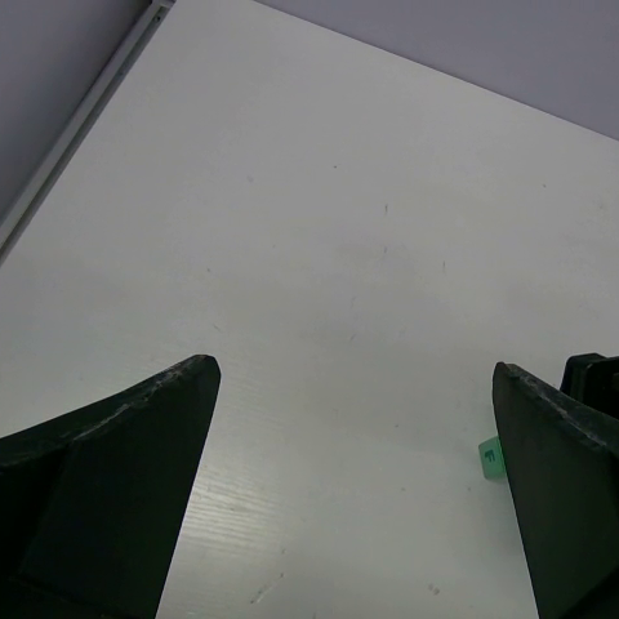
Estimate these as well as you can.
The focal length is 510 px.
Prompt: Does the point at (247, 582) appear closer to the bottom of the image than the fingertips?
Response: yes

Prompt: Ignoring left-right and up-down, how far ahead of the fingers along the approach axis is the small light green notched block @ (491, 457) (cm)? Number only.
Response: 10

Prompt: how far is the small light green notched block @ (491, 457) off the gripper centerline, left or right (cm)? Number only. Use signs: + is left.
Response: -11

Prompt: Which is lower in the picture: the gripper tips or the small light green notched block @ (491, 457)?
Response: the small light green notched block @ (491, 457)

